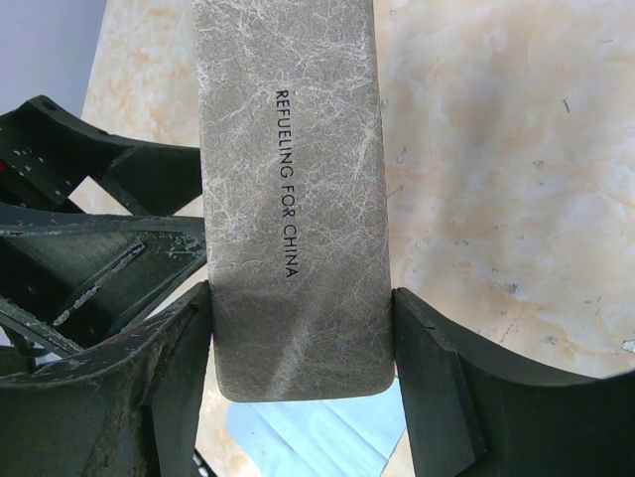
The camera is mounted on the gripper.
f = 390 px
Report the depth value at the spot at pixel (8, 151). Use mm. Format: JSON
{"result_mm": 195}

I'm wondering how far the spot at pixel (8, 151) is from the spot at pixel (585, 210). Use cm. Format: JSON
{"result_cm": 29.0}

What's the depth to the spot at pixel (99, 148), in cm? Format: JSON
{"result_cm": 23.0}

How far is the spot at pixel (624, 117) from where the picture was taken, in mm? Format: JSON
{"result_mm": 180}

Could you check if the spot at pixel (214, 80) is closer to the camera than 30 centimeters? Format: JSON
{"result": true}

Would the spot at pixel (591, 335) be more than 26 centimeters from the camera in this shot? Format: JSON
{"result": false}

